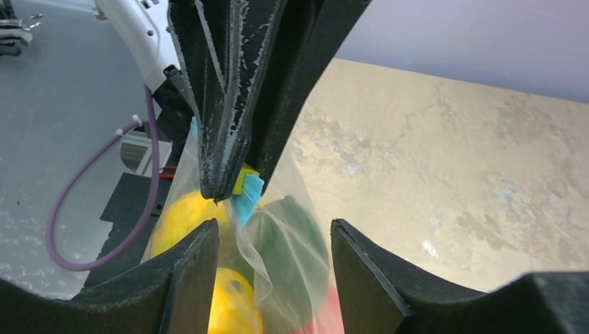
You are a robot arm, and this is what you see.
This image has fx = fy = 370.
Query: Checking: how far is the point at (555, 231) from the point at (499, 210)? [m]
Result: Around 0.069 metres
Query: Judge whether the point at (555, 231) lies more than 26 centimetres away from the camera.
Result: Yes
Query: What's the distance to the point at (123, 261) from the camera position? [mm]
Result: Around 375 millimetres
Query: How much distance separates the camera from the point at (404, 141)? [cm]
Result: Around 53.2 centimetres
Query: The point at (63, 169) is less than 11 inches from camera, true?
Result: No
